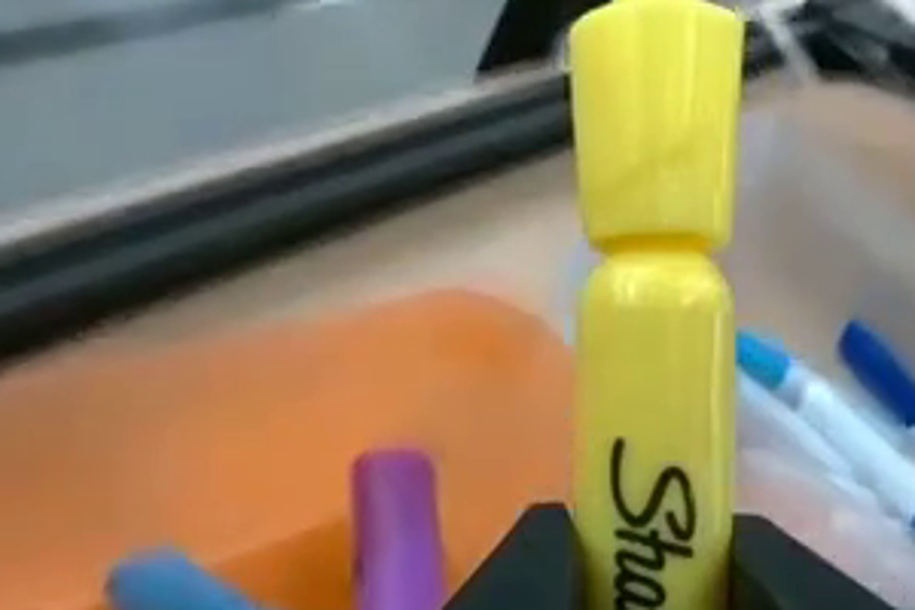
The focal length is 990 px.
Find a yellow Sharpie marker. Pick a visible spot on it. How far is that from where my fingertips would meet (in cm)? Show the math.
Where the fingertips would meet: pixel (664, 557), depth ≈ 11.0 cm
Yellow Sharpie marker: pixel (654, 254), depth ≈ 9.3 cm
Forward = object depth - fingertip depth = 9.3 - 11.0 = -1.7 cm
Right of the fingertips ≈ -0.2 cm
Down from the fingertips ≈ -3.1 cm
Distance = √(forward² + right² + down²) = √((-1.7)² + (-0.2)² + (-3.1)²) = 3.5 cm
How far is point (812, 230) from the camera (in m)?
0.35
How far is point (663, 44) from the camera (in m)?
0.09
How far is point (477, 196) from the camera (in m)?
0.33
